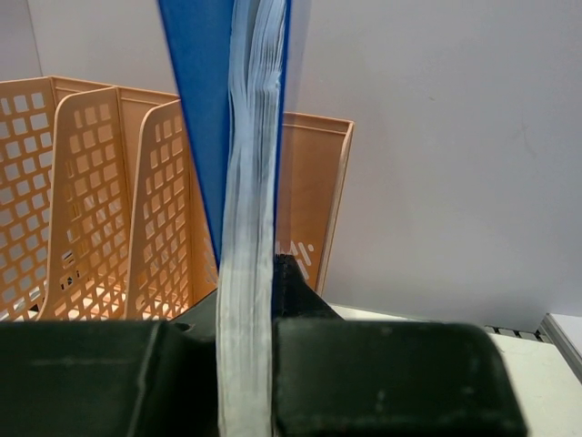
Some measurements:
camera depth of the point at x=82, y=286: 36.1 centimeters.
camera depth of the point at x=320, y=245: 34.4 centimeters.
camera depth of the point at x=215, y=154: 8.0 centimeters.
